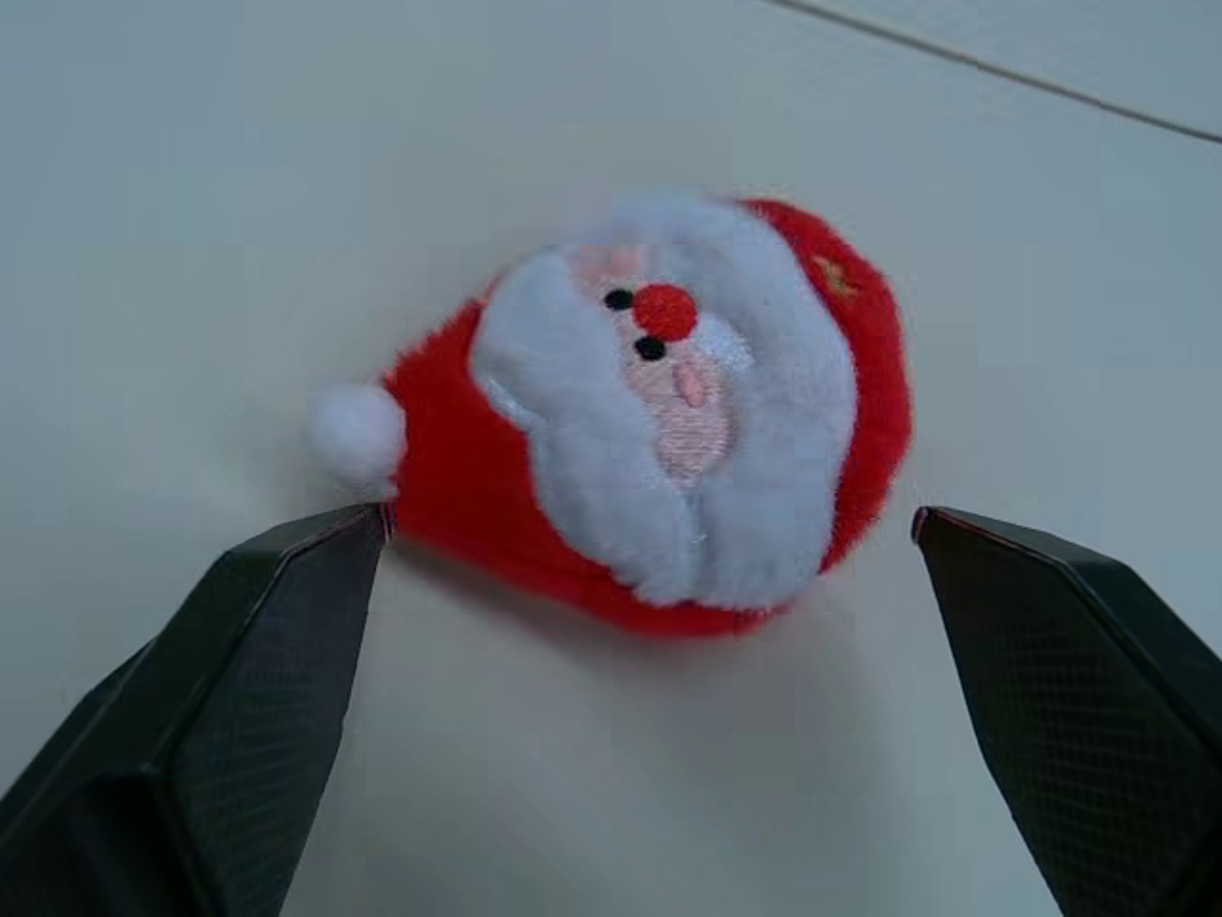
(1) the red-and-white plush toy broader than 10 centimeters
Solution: no
